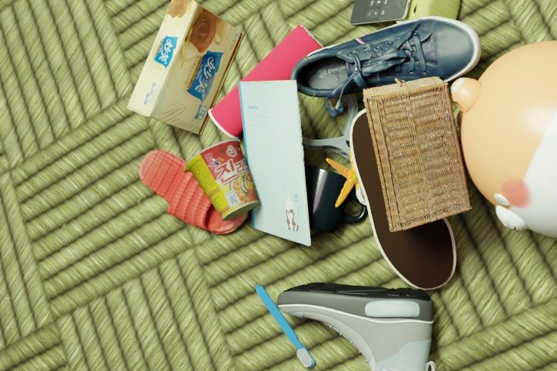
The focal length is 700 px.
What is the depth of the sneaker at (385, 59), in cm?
104.0
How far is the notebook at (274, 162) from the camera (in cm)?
112.8
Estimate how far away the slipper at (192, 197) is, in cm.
124.7
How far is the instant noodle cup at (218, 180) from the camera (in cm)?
117.0
